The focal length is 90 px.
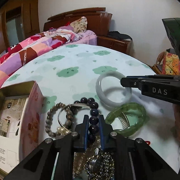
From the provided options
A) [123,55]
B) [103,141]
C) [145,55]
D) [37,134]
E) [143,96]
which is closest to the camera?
[103,141]

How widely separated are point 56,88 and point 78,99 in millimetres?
63

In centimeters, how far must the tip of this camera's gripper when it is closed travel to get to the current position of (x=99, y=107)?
3.1

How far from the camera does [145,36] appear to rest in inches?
41.31

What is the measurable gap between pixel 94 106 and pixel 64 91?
8.1cm

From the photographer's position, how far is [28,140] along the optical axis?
3.08 inches

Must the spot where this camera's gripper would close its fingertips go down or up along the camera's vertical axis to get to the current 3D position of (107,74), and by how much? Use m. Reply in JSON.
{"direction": "up", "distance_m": 0.073}

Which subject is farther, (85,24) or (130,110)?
(85,24)

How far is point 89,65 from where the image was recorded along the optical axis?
25.1cm

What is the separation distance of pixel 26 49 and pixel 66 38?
523mm

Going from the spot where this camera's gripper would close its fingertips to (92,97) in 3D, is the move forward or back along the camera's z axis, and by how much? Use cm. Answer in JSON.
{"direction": "forward", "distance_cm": 4.2}

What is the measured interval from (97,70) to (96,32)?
4.707ft

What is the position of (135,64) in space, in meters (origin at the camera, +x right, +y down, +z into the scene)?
(0.159, -0.094, 0.259)

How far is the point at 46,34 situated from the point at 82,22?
2.182 ft

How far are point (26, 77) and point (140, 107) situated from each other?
12.87 inches

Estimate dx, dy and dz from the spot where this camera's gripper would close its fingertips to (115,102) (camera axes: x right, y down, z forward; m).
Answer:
(0.041, -0.021, 0.016)

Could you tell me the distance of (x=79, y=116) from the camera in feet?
0.465

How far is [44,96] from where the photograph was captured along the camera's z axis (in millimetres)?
173

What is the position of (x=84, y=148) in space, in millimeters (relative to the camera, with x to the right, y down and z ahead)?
(-5, 50, 60)

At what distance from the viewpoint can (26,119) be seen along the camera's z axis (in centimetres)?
9.0

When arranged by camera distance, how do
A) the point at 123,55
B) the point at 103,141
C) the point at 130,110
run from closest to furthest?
the point at 103,141
the point at 130,110
the point at 123,55

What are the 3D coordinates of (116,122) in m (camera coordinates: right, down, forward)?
(0.044, 0.055, 0.131)

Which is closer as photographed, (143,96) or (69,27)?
(143,96)

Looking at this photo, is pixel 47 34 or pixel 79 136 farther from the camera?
pixel 47 34

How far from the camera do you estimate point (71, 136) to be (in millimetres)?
70

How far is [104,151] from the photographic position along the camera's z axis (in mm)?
60

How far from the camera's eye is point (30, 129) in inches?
3.73
